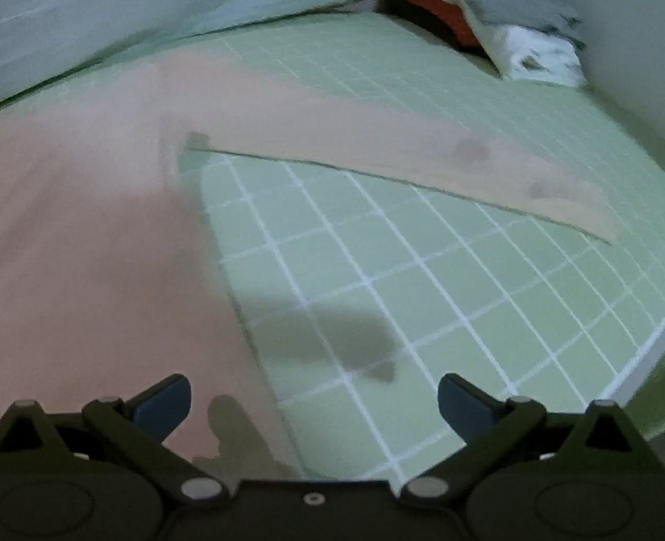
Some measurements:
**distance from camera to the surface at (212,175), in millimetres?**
259 millimetres

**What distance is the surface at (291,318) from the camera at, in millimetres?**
192 millimetres

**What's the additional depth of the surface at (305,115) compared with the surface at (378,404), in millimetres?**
153 millimetres

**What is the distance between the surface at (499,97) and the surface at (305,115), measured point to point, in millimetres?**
254 millimetres

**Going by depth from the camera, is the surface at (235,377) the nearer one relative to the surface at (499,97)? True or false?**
true

